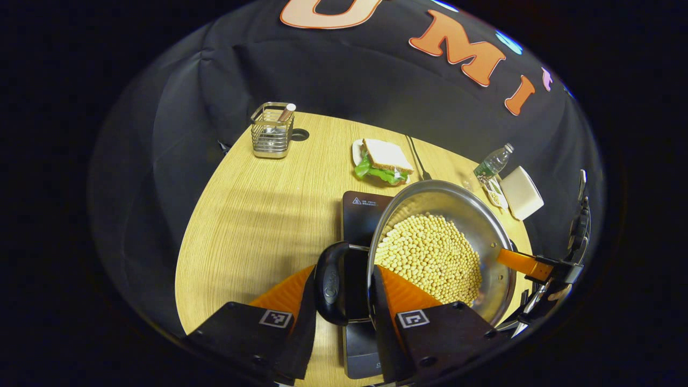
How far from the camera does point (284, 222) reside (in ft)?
0.767

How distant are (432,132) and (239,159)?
23.14 inches

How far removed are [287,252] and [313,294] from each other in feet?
0.415

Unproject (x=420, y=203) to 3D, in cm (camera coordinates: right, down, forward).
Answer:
(10.2, 1.2, 20.9)

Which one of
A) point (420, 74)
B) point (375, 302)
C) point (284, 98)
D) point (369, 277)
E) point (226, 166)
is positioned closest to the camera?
point (375, 302)

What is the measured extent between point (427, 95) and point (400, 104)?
9.7 centimetres

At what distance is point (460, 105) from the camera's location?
1.309ft

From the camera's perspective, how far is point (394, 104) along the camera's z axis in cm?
42.1

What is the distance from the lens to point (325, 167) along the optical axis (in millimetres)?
324

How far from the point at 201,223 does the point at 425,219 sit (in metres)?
0.330

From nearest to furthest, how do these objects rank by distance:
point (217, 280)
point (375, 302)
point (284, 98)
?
1. point (375, 302)
2. point (217, 280)
3. point (284, 98)

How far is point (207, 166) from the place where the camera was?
60.7cm

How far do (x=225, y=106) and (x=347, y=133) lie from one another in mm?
535

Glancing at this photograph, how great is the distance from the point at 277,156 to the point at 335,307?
289 mm

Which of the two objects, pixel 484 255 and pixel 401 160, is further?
pixel 401 160

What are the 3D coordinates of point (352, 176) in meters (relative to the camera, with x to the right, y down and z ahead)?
(0.019, -0.041, 0.329)

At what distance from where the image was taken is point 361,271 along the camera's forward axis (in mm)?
146

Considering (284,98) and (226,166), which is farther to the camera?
(284,98)

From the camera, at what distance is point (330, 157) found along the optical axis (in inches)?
13.73

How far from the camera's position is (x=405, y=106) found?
0.425m

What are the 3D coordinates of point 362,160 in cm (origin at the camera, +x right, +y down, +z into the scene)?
(3.9, -7.8, 33.3)

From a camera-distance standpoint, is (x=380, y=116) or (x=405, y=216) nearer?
(x=405, y=216)

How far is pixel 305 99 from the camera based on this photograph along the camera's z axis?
417 millimetres
